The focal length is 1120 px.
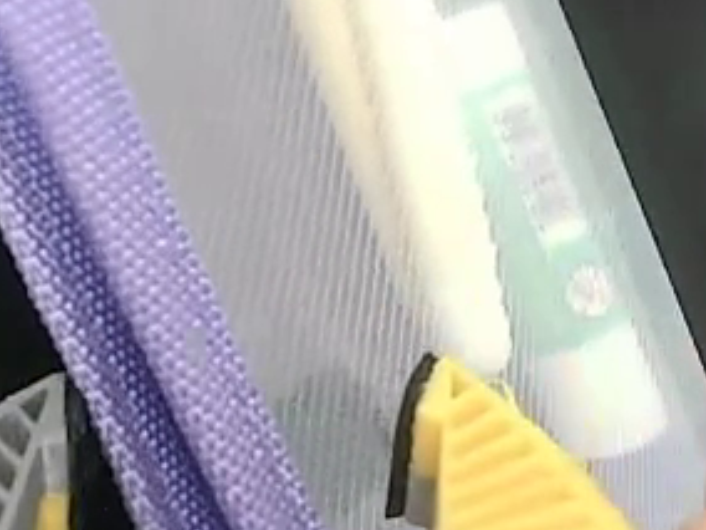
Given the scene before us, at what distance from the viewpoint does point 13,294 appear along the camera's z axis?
19.3 cm

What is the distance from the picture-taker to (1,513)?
0.354ft

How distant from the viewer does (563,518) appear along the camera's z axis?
11.0 centimetres

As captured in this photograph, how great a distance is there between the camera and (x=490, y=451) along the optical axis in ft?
0.387

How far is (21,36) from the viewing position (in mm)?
131

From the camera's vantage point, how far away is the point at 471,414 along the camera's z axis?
125 millimetres
